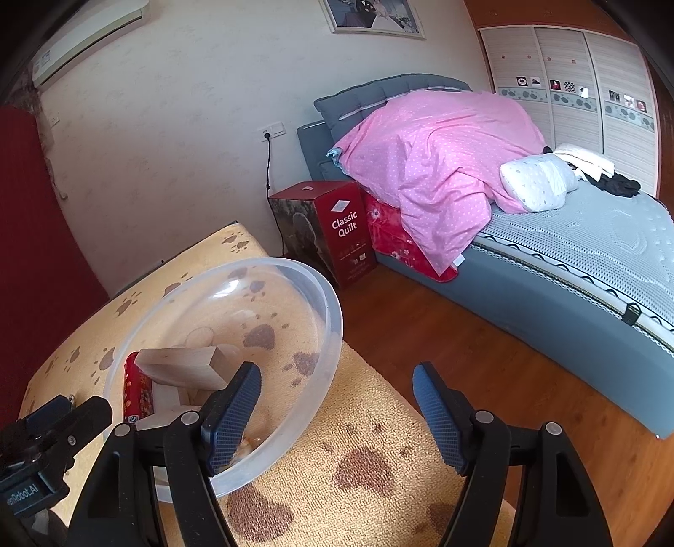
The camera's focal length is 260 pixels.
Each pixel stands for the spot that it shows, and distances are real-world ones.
distance between pixel column 454, row 195 and pixel column 197, row 217 = 137.4 centimeters
pixel column 454, row 195 z distance from camera = 81.8 centimeters
distance from camera to pixel column 144, row 168 = 104.2 centimeters
